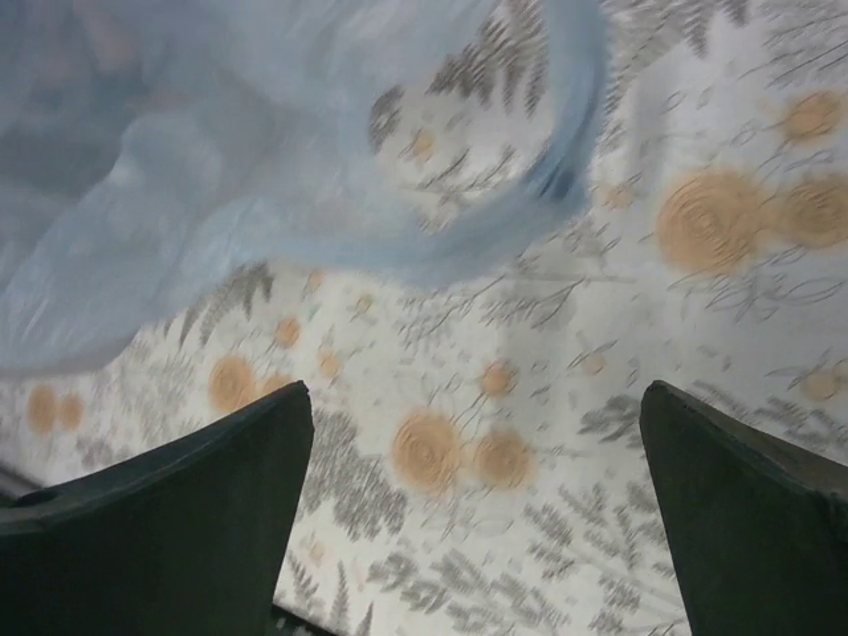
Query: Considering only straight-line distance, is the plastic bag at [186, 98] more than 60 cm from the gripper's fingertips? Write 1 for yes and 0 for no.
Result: 0
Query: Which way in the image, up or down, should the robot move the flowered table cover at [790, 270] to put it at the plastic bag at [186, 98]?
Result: up
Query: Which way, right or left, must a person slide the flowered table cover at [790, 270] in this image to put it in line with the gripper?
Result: left
